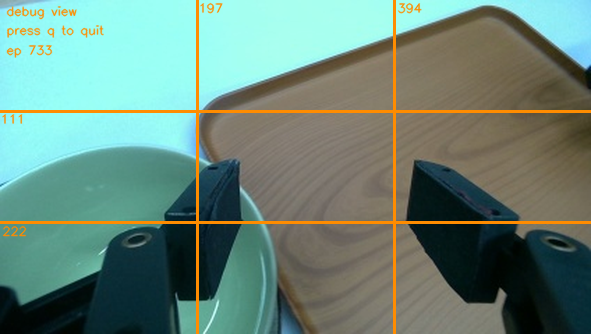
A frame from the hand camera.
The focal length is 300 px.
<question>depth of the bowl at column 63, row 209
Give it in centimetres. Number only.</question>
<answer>14.1</answer>
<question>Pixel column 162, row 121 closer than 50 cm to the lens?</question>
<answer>yes</answer>
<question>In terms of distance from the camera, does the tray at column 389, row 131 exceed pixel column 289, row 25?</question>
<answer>no</answer>
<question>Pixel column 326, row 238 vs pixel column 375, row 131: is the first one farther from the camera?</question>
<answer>no</answer>
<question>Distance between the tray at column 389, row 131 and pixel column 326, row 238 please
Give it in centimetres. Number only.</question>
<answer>10.9</answer>
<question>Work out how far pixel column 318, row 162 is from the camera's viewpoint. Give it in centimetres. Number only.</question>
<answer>22.8</answer>
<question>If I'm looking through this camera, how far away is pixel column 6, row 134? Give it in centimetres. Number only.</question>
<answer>20.4</answer>
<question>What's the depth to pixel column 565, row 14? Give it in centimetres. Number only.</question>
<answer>38.2</answer>
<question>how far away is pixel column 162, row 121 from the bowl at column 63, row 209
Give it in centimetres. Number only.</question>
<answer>10.1</answer>
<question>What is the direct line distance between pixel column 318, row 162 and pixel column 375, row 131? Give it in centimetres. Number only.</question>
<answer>5.9</answer>
